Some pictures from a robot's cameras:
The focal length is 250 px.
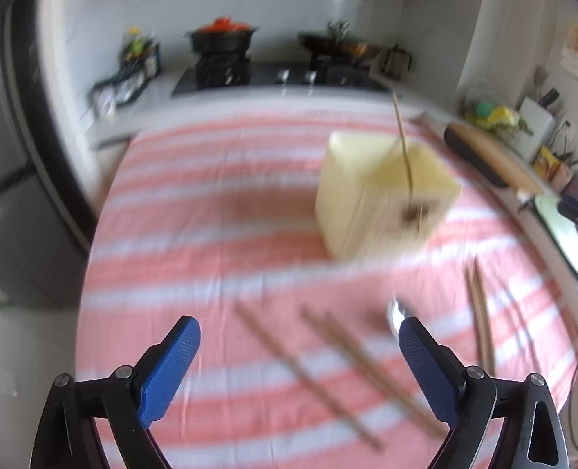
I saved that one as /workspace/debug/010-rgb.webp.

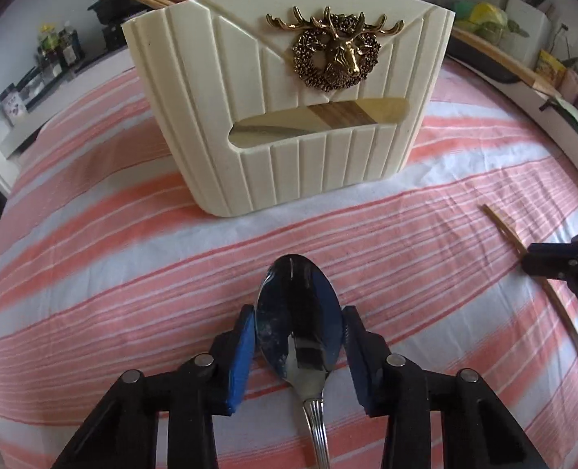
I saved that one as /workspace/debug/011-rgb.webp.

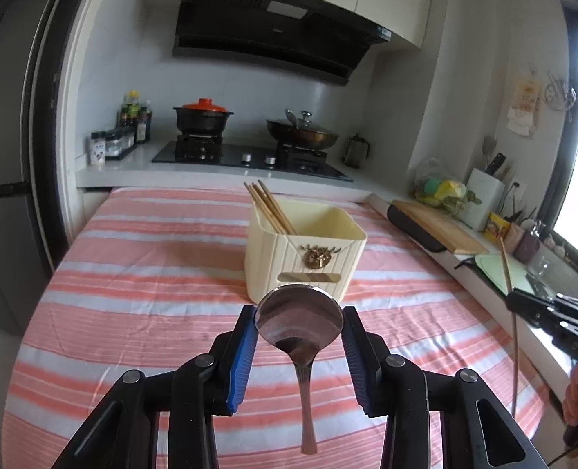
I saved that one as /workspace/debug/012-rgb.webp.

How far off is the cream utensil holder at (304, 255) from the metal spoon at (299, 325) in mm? 223
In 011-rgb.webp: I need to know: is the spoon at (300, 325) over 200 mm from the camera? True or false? False.
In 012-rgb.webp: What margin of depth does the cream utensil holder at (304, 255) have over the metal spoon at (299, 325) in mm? 222
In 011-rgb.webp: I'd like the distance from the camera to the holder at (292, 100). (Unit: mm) 97
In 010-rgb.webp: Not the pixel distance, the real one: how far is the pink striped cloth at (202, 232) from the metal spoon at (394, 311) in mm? 272
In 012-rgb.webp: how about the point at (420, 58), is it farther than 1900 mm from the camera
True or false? False.
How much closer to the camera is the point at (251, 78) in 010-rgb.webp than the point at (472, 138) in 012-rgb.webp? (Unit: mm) 136
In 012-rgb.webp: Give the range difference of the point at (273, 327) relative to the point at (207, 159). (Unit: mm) -723
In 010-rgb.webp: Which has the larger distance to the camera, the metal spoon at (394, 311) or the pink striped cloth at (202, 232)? pink striped cloth
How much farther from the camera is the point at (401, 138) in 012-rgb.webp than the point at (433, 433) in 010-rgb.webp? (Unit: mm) 851
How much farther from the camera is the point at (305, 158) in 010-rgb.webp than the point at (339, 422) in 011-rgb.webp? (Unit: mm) 391
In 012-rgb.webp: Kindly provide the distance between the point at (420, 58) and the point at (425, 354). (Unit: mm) 1211
